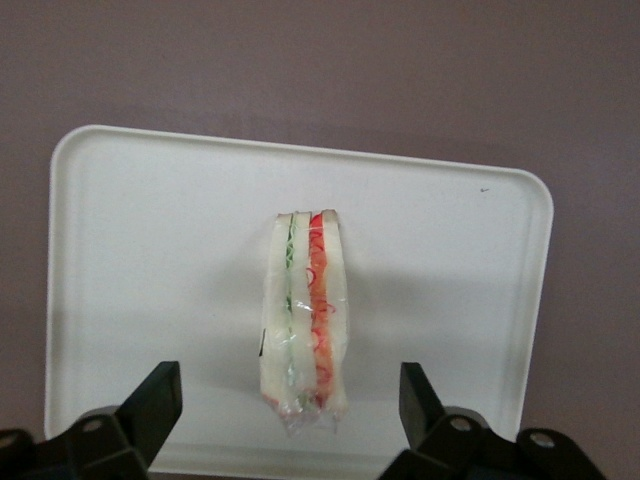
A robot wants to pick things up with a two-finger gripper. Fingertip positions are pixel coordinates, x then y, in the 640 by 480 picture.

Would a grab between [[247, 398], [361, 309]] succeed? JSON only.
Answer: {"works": false, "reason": "slips"}

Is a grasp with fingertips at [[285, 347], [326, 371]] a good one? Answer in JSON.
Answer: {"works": false, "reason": "too_narrow"}

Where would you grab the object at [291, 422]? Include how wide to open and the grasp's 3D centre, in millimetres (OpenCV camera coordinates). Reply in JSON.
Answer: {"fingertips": [[231, 356], [376, 352]], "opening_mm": 89, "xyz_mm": [-11, 67, 238]}

